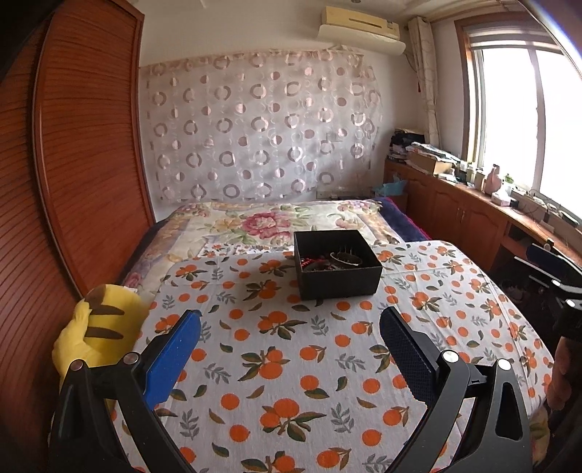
Query: Guess how far pixel (238,335) is from the lens.
Result: 0.29 m
Query: Which would the camera see as farther away: pixel (353,191) or pixel (419,201)?
Result: pixel (353,191)
Query: From the camera, how far is pixel (329,288)?
Result: 0.33 m
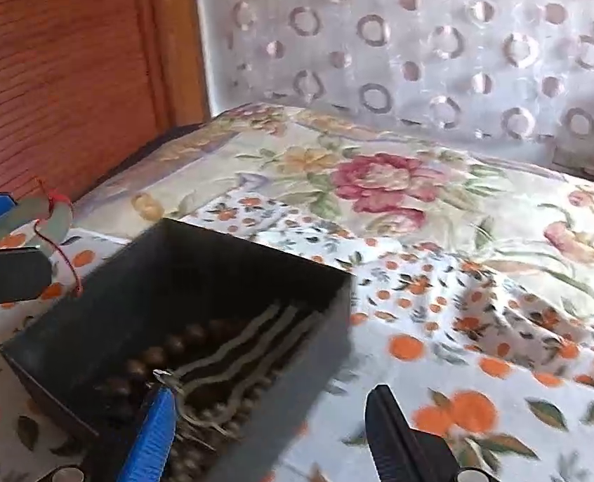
Query: Guess how far pixel (317,478) is from the lens.
Result: 0.17 m
Query: Which would the camera see as farther away: pixel (217,471) or pixel (104,384)?
Result: pixel (104,384)
Query: From the camera, how far is pixel (52,65)?
Result: 0.85 m
